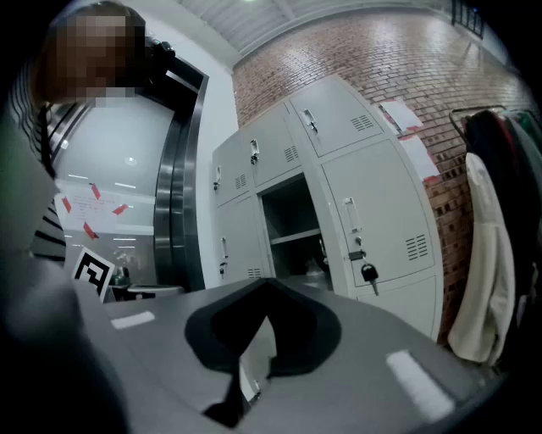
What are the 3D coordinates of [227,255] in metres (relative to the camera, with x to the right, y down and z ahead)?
(-0.222, 0.203, 0.611)

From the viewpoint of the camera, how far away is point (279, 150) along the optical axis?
519mm

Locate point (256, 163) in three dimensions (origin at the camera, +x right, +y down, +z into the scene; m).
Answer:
(-0.072, -0.248, 0.581)

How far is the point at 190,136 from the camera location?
70.0 cm

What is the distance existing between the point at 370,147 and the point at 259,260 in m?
0.585

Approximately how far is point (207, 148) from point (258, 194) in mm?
661

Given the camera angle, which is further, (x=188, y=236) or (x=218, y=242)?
(x=218, y=242)

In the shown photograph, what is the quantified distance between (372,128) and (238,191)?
0.624m

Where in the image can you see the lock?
[370,274]

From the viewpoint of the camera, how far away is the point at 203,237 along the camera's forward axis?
64.1cm

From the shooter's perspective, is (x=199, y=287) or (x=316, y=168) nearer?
(x=316, y=168)

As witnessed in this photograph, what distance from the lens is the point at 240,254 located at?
0.567 meters

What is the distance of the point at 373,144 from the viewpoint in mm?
327

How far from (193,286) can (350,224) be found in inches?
26.89

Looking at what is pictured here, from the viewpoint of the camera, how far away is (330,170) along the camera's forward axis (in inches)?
15.80

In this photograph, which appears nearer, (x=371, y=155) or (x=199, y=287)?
(x=371, y=155)

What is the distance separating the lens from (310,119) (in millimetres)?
457

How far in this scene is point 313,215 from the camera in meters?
0.653
